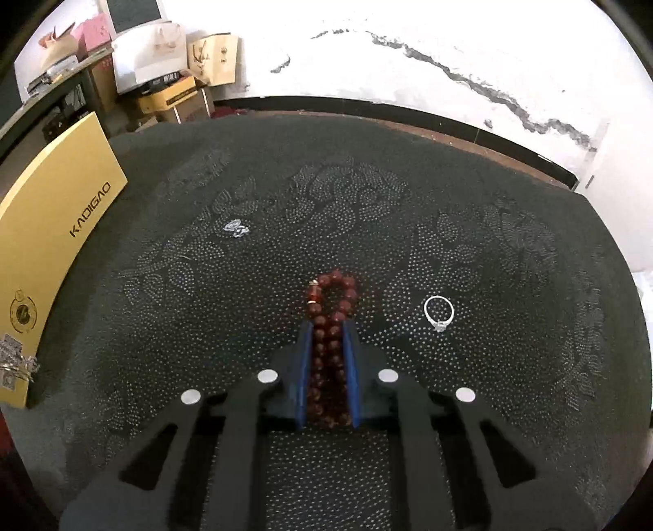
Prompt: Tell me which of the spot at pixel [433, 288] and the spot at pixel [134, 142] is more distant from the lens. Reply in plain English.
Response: It's the spot at pixel [134, 142].

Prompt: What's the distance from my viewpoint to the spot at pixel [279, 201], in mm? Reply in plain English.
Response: 180 mm or so.

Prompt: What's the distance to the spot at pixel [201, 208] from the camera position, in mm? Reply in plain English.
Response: Its depth is about 179 mm.

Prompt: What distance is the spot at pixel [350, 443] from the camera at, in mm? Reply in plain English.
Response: Somewhere near 94 mm.

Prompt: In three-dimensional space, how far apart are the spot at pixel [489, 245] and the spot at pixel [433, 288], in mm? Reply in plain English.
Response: My estimate is 66 mm.

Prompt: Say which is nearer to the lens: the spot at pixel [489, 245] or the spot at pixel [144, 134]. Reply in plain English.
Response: The nearer one is the spot at pixel [489, 245].

